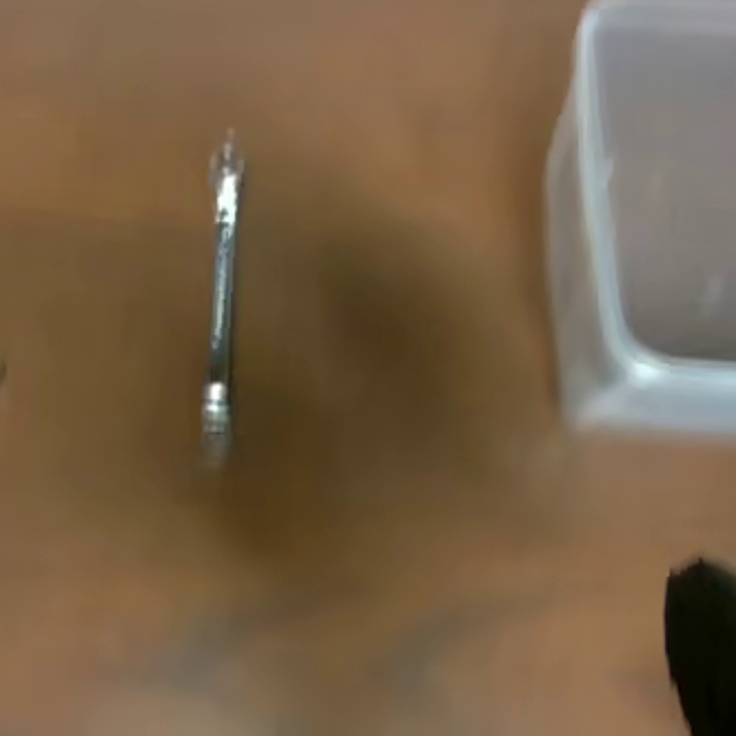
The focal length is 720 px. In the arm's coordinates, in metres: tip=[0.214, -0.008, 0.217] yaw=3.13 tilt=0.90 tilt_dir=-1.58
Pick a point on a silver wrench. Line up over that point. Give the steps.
Silver wrench: at (220, 295)
Spot straight below the gripper: (311, 653)
Error right in the image ≈ -0.049 m
Error up in the image ≈ 0.167 m
Image right, in the arm's axes = (cos(yaw), sin(yaw)) = (cos(3.13), sin(3.13)) = (-1.000, 0.012)
Image up, in the arm's axes = (-sin(yaw), cos(yaw)) = (-0.012, -1.000)
Move = error right × image right + error up × image up = -0.049 × (-1.000, 0.012) + 0.167 × (-0.012, -1.000) = (0.047, -0.168) m
New position = tip + move = (0.214, -0.008) + (0.047, -0.168) = (0.261, -0.176) m
Distance to move = √(0.047² + (-0.168)²) = 0.174 m
Lined up already (within 0.02 m)? 0.174 ≥ 0.02, so no
